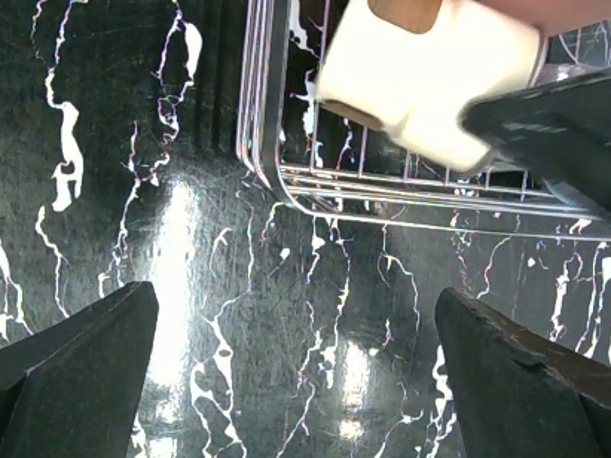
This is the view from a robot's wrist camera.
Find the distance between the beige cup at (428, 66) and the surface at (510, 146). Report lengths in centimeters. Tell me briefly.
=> Roughly 4.8 cm.
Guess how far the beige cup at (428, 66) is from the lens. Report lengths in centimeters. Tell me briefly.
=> About 24.0 cm from the camera.
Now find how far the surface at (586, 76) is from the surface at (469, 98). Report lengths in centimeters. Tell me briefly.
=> Best guess: 4.8 cm.
